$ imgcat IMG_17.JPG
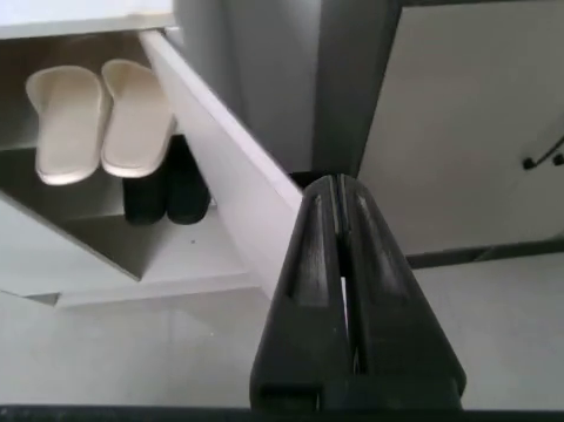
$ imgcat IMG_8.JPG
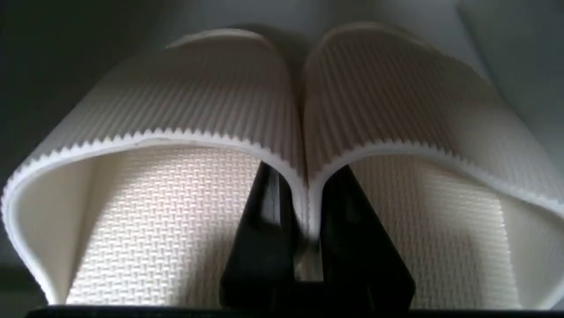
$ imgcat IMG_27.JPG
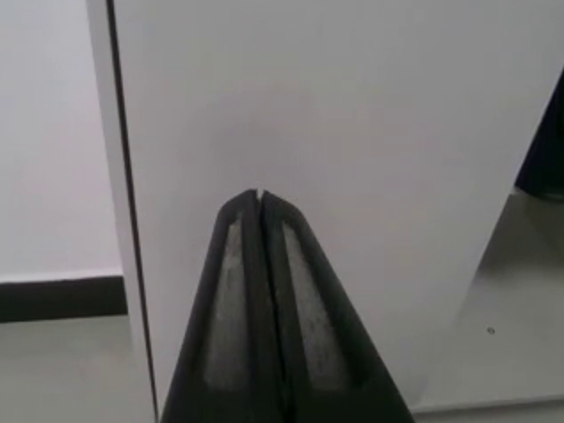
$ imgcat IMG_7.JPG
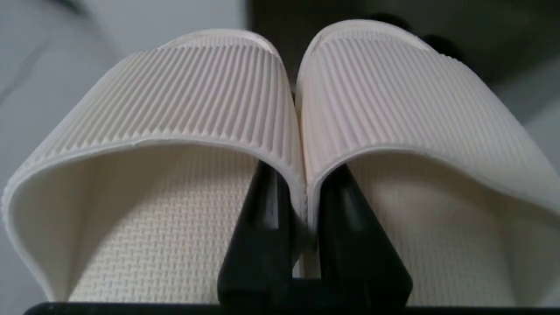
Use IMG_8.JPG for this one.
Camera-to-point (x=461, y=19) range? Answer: 229 millimeters
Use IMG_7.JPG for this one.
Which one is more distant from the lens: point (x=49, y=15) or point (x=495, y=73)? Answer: Point (x=49, y=15)
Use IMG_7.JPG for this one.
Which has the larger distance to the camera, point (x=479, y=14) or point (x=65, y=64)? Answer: Point (x=65, y=64)
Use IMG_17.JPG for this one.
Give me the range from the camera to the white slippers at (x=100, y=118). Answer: 537 millimeters
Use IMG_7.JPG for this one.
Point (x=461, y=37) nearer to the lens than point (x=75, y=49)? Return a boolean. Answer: True
